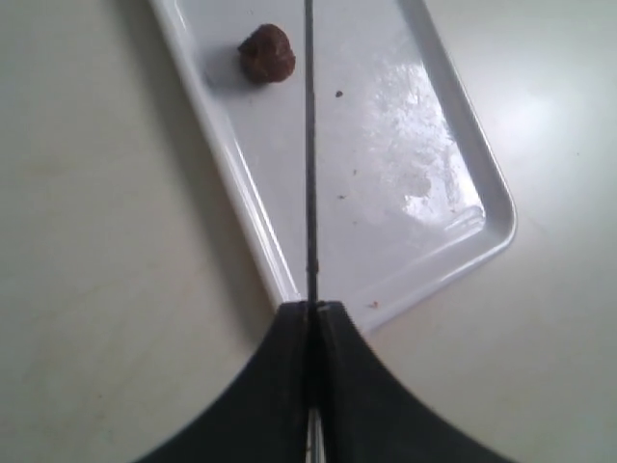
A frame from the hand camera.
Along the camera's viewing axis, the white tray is 0.290 metres out.
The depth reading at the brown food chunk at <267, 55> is 0.235 metres.
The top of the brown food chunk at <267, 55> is 0.027 metres above the table.
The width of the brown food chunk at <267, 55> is 0.027 metres.
